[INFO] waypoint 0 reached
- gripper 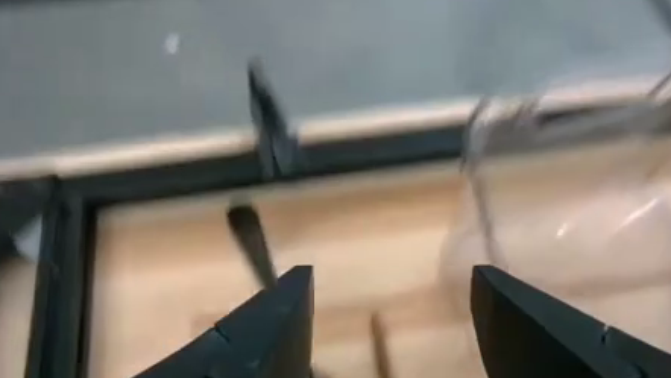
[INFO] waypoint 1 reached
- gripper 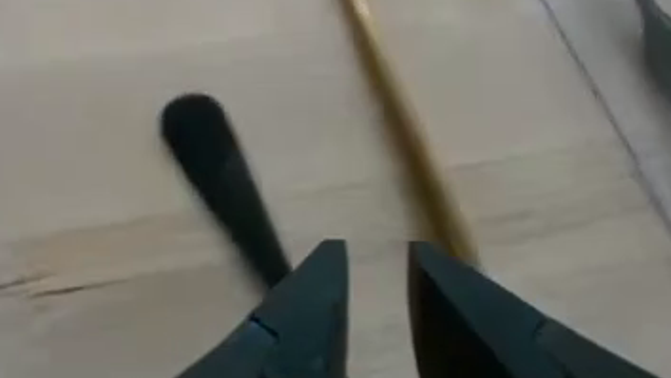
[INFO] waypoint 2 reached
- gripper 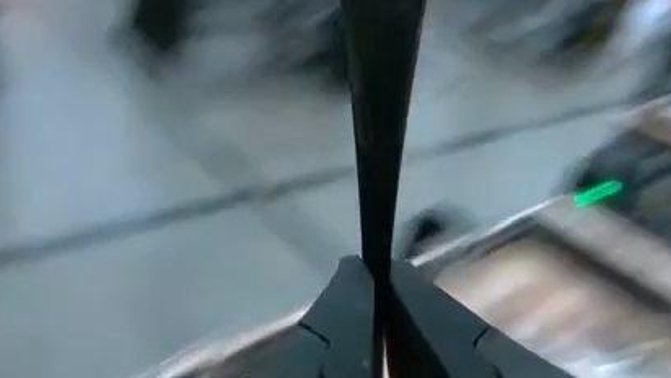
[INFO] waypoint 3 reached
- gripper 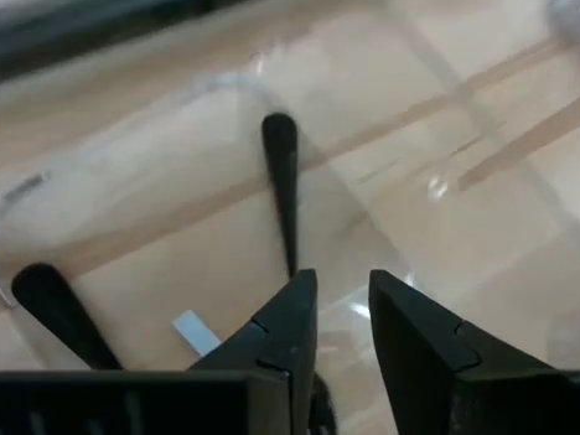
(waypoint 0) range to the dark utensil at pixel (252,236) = 10.9 in
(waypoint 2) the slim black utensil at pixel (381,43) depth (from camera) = 3.3 in
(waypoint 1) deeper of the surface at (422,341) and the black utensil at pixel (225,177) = the black utensil at pixel (225,177)
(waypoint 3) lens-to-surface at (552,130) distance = 8.4 in
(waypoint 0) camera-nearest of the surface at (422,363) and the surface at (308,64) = the surface at (422,363)
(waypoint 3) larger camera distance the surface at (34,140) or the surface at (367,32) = the surface at (367,32)
